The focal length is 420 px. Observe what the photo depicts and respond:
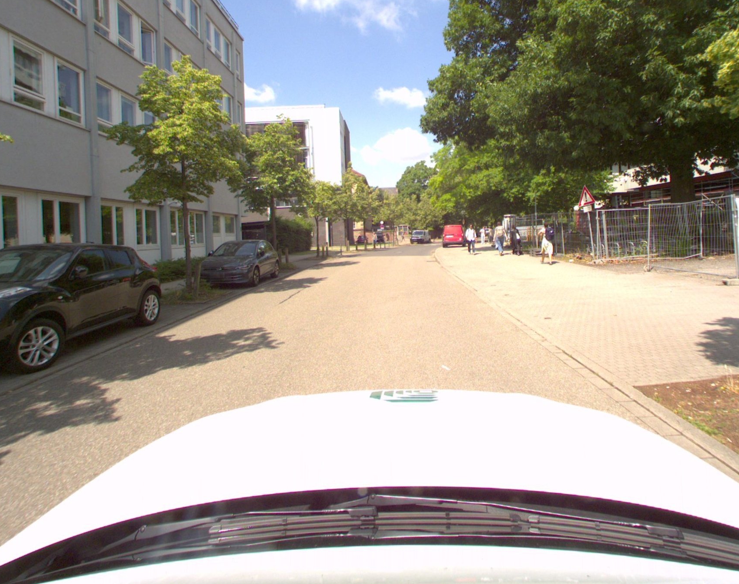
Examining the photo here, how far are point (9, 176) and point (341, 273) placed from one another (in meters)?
10.1

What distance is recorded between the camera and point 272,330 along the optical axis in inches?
279

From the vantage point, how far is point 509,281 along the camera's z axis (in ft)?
38.2

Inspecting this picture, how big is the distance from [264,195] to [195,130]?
23.9ft

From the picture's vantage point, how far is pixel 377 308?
8620 mm

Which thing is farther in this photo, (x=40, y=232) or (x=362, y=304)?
(x=40, y=232)

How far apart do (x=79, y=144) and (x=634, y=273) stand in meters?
18.1

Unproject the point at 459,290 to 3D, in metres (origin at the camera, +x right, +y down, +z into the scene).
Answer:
(2.33, -0.06, 10.65)

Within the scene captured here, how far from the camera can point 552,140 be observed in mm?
15432

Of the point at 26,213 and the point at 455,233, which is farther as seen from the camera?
the point at 455,233

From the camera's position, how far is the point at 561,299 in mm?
8423

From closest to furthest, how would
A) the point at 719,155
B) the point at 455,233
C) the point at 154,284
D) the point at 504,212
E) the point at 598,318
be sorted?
1. the point at 598,318
2. the point at 154,284
3. the point at 719,155
4. the point at 455,233
5. the point at 504,212

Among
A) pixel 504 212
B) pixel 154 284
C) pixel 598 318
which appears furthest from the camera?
pixel 504 212

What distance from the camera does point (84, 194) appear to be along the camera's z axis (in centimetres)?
1448

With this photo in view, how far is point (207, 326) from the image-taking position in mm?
7891

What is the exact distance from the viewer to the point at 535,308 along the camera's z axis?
777cm

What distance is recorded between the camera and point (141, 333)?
765cm

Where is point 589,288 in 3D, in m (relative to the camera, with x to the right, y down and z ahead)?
(5.17, -0.08, 9.59)

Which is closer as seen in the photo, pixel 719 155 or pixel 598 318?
pixel 598 318

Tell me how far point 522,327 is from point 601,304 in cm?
229

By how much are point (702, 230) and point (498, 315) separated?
19.9 metres

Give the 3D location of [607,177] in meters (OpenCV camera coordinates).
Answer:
(27.87, -12.99, 45.69)

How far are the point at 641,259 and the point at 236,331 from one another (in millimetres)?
14548
